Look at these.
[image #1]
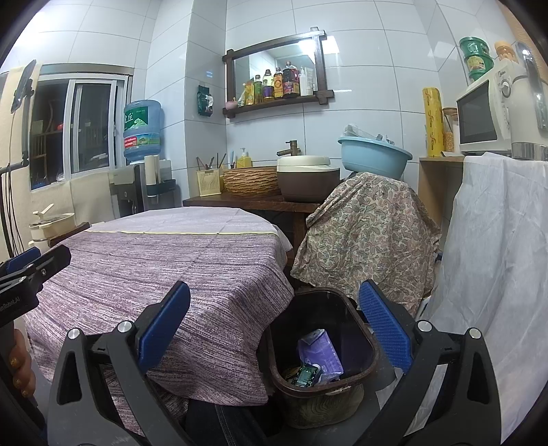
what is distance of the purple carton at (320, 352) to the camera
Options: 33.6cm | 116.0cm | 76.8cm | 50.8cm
50.8cm
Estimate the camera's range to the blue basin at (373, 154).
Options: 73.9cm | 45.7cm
73.9cm
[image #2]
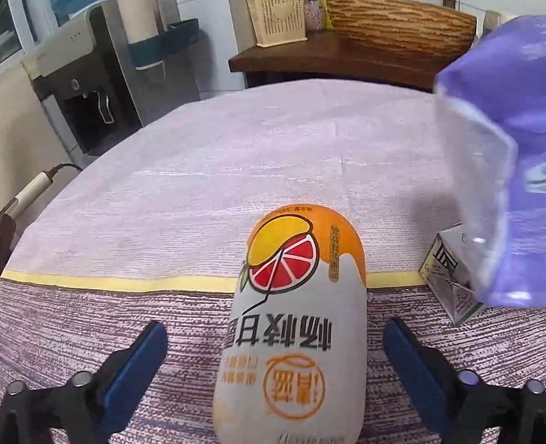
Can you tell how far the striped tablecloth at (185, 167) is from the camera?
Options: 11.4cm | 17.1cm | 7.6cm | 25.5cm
25.5cm
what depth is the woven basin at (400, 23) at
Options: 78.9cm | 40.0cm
40.0cm
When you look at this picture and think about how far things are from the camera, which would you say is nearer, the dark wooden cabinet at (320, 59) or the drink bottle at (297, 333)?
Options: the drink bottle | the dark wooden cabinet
the drink bottle
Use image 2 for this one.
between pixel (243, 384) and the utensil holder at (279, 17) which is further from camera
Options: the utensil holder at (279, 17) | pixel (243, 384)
the utensil holder at (279, 17)
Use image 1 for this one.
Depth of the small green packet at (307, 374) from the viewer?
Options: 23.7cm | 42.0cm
42.0cm
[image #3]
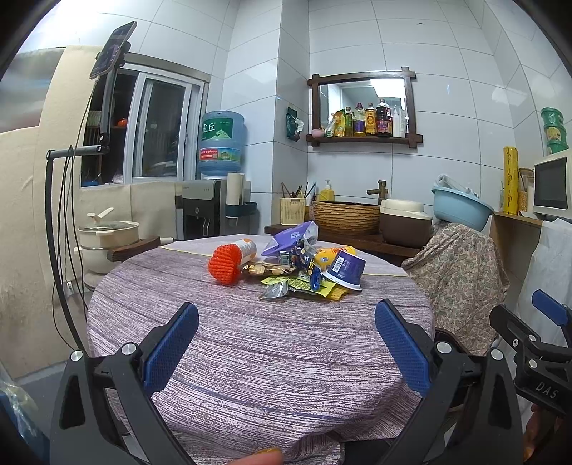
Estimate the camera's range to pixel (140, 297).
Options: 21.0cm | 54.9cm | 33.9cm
33.9cm
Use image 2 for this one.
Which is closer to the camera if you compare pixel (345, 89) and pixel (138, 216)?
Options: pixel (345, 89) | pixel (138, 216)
pixel (138, 216)
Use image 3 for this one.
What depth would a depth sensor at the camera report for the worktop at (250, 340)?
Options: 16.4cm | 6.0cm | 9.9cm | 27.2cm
27.2cm
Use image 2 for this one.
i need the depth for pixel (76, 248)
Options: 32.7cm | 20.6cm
20.6cm
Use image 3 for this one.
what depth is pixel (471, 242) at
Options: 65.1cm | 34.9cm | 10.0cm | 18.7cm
65.1cm
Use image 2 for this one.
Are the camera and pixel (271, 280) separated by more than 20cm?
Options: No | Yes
No
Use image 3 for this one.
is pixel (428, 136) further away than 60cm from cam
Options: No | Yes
Yes
